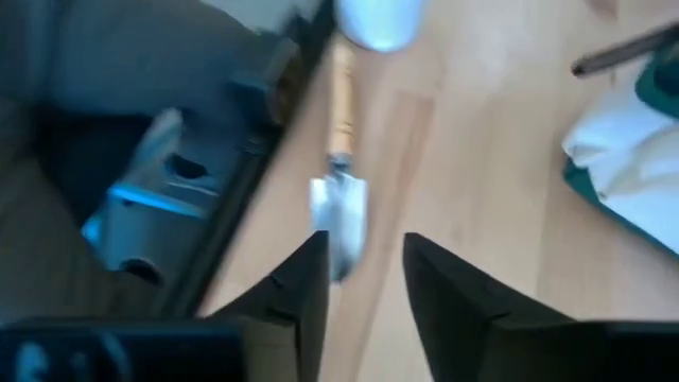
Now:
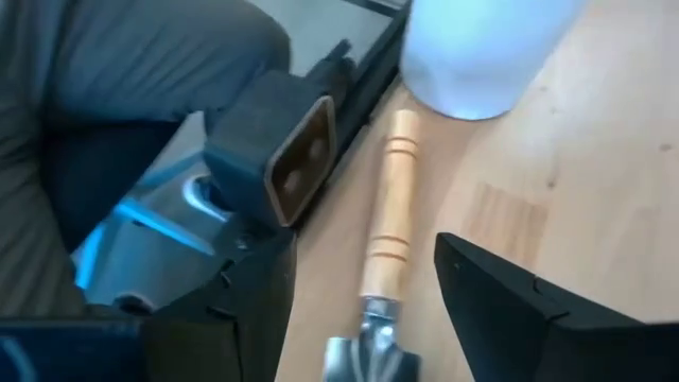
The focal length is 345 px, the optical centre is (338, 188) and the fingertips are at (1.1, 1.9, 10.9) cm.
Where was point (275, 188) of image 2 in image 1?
[275, 98]
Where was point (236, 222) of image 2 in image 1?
[246, 129]
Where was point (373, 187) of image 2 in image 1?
[329, 99]
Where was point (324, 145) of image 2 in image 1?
[297, 75]
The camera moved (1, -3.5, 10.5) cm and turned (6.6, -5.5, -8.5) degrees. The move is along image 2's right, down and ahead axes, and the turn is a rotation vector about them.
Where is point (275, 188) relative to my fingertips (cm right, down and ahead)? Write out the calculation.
Match in image 1: (275, 98)
Lens distortion: small
With the camera's turn undone = (275, 98) rotated by (-6.6, 5.5, 8.5) degrees = (320, 134)
Shift in y = 134 - 188 = -54 px
Pixels from centre = 134 - 188 = -54 px
Depth = (focal length × move down - pixels from centre × move ahead) / shift = (345 × (-3.5) - (-54) × 10.5) / (-54) = (-1207.5 - (-567)) / (-54) = -640.5 / (-54) = 11.9 cm
Right of the camera = (x - centre x) × depth / focal length = (275 - 338) × 11.9 / 345 = -2.2 cm
Down from the camera = (y - centre y) × depth / focal length = (188 - 188) × 11.9 / 345 = 0.0 cm
Offset = (right, down, depth) - fingertips = (-2.2, 0.0, 11.9) - (1.1, 1.9, 10.9) = (-3.3, -1.9, 1.0) cm
If I closed now, would that point be between the fingertips? no
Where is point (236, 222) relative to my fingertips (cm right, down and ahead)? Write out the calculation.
Match in image 1: (246, 129)
Lens distortion: small
With the camera's turn undone = (246, 129) rotated by (-6.6, 5.5, 8.5) degrees = (288, 160)
Shift in y = 160 - 222 = -62 px
Pixels from centre = 160 - 188 = -28 px
Depth = (focal length × move down - pixels from centre × move ahead) / shift = (345 × (-3.5) - (-28) × 10.5) / (-62) = (-1207.5 - (-294)) / (-62) = -913.5 / (-62) = 14.7 cm
Right of the camera = (x - centre x) × depth / focal length = (236 - 338) × 14.7 / 345 = -4.3 cm
Down from the camera = (y - centre y) × depth / focal length = (222 - 188) × 14.7 / 345 = 1.4 cm
Offset = (right, down, depth) - fingertips = (-4.3, 1.4, 14.7) - (1.1, 1.9, 10.9) = (-5.4, -0.5, 3.8) cm
If I closed now, would that point be between the fingertips? no
